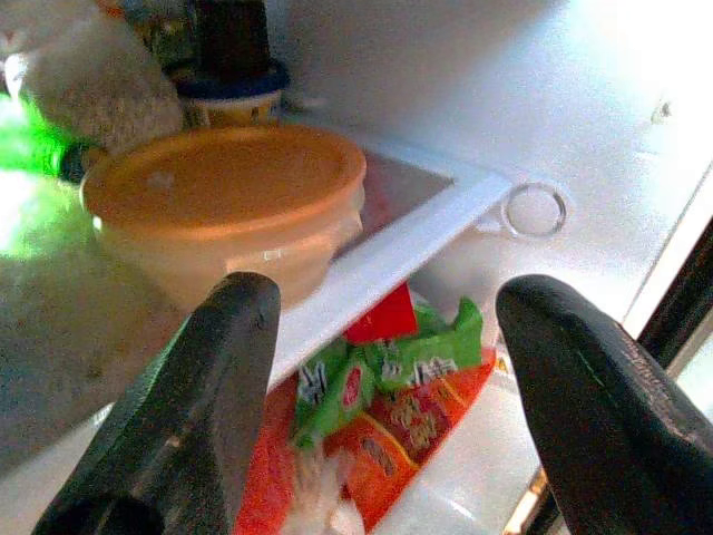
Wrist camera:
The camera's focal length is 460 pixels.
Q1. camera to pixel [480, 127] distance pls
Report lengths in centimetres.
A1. 35.0

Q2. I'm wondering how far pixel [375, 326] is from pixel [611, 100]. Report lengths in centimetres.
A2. 21.5

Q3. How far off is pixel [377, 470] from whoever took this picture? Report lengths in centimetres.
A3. 38.7

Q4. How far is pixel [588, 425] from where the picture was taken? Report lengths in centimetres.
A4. 6.8

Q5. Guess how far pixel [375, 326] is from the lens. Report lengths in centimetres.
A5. 32.8

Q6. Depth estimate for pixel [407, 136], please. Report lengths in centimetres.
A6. 39.2

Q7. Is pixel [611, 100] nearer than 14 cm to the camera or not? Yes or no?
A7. no

